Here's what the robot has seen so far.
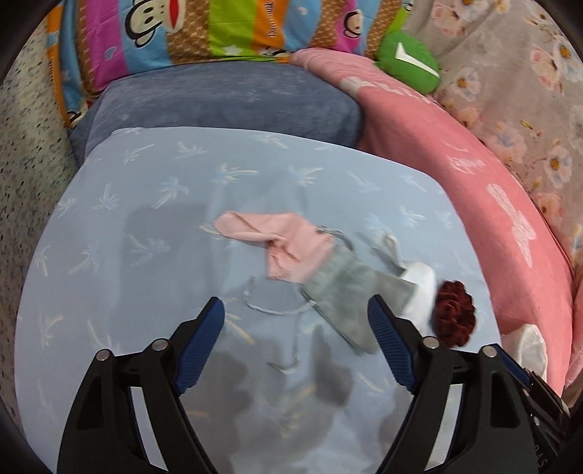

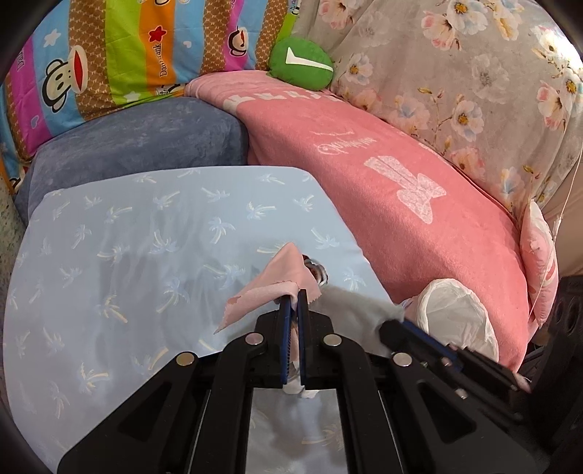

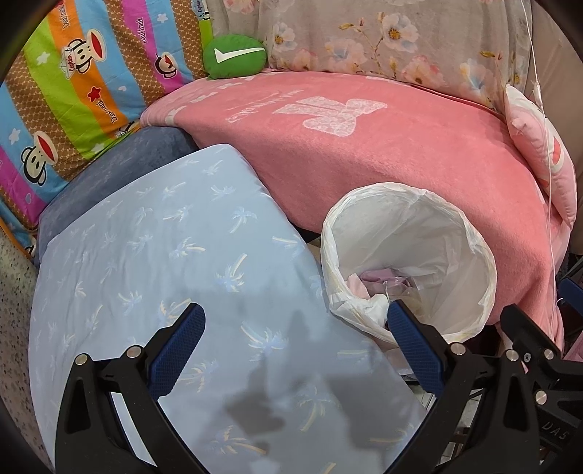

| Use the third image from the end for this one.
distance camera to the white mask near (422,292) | 20cm. |
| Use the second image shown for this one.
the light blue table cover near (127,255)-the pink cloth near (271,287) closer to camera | The pink cloth. |
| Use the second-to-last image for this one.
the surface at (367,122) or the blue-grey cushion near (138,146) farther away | The surface at (367,122). |
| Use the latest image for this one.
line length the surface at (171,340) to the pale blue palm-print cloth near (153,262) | 26cm. |
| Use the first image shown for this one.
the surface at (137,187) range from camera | 22cm. |
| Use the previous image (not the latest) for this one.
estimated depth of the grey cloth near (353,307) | 15cm. |
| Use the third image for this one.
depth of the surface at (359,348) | 20cm. |
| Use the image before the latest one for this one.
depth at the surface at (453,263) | 38cm. |
